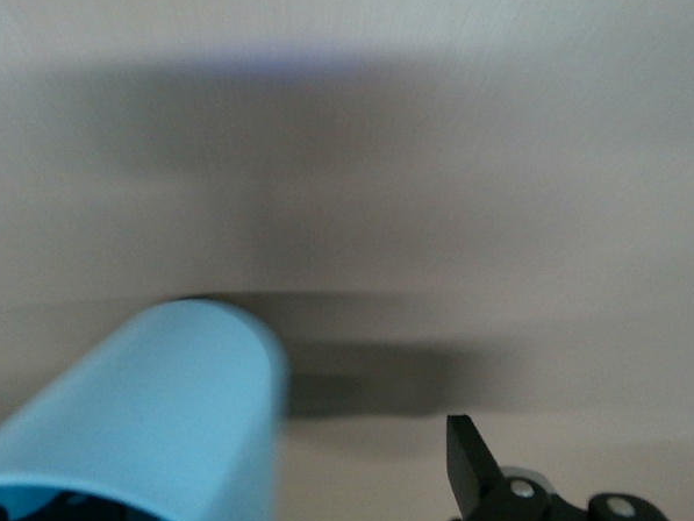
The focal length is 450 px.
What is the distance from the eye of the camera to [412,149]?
13.4cm

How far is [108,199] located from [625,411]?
0.201 meters

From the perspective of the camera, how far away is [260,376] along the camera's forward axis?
141mm

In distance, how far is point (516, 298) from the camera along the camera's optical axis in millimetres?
153

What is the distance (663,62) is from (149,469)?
0.530 ft

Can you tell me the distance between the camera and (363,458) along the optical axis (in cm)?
18.5

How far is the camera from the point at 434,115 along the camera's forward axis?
0.425 feet

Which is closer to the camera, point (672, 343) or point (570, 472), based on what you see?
point (672, 343)

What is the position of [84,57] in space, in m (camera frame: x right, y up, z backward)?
(-0.074, 0.057, -0.126)

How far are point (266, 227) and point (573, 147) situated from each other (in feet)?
0.316

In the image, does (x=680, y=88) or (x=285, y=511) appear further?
(x=285, y=511)

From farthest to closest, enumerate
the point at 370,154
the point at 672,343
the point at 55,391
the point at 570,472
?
the point at 570,472 → the point at 672,343 → the point at 370,154 → the point at 55,391

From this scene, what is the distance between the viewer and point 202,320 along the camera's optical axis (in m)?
0.145

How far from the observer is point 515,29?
12.0 cm

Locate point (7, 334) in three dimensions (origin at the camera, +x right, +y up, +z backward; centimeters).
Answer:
(-12.6, -2.7, -16.5)

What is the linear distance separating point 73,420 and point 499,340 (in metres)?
0.130

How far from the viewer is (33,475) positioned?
80 millimetres

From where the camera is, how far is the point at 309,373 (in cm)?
16.8

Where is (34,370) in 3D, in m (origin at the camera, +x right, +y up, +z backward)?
(-0.120, -0.042, -0.171)

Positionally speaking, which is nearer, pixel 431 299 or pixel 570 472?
pixel 431 299

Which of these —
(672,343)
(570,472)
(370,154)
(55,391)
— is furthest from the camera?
(570,472)

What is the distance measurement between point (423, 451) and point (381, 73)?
0.471 ft

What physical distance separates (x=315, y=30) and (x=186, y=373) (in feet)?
0.321
